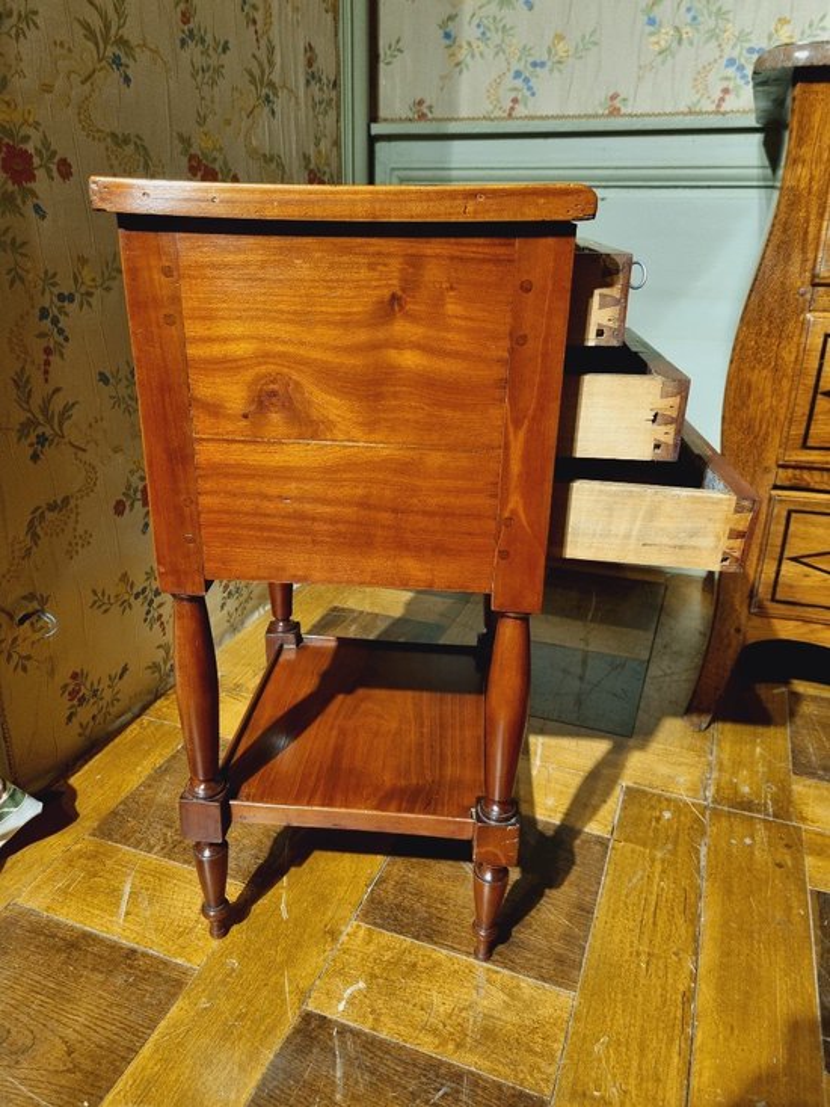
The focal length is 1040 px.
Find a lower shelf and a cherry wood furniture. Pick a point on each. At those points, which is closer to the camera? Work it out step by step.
Lower shelf: at (364, 740), depth ≈ 114.4 cm
Cherry wood furniture: at (350, 481), depth ≈ 89.4 cm
Depths: 89.4 < 114.4
Closer: cherry wood furniture
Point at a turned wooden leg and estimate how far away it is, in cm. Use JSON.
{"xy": [500, 777], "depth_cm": 98.7}
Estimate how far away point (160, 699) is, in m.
1.50
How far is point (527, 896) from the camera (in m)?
1.15
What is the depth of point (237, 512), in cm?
91.3
